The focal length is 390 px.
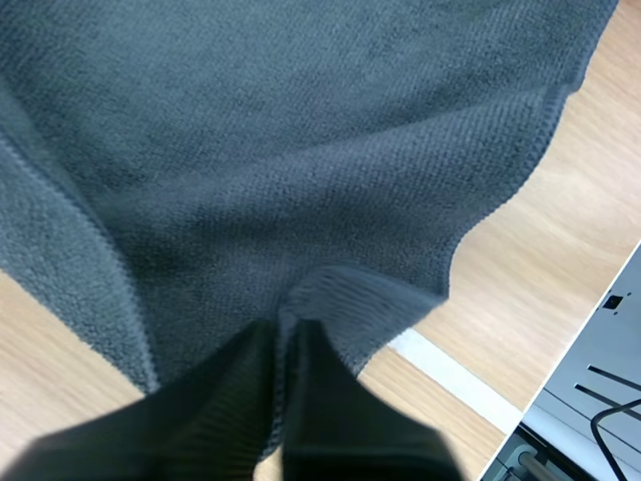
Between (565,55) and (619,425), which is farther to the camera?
(619,425)

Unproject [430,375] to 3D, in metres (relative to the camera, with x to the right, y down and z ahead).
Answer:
(0.044, 0.058, 0.165)

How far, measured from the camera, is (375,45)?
0.159m

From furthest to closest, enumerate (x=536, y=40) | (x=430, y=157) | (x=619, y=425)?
1. (x=619, y=425)
2. (x=536, y=40)
3. (x=430, y=157)

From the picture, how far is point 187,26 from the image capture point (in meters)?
0.151

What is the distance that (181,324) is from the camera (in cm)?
14.6

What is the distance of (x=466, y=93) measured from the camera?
15.8 cm

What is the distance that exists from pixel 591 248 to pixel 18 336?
239mm

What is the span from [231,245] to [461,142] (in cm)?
9.2

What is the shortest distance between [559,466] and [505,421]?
2.357 ft

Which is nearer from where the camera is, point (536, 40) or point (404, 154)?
point (404, 154)

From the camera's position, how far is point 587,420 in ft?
2.070

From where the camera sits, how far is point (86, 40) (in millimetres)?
148

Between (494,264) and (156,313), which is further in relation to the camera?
(494,264)

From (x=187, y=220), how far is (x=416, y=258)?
0.090m

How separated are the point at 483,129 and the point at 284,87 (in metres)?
0.077

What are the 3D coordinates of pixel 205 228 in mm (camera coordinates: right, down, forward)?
(-46, -3, 148)

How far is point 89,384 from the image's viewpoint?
15.0cm

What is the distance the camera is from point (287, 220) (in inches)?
5.80

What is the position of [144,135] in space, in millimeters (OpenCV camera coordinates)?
(-71, -40, 151)

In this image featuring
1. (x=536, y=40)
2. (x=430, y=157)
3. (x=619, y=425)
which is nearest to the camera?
(x=430, y=157)

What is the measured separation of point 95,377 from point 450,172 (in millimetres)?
156

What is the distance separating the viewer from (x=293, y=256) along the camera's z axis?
0.151m
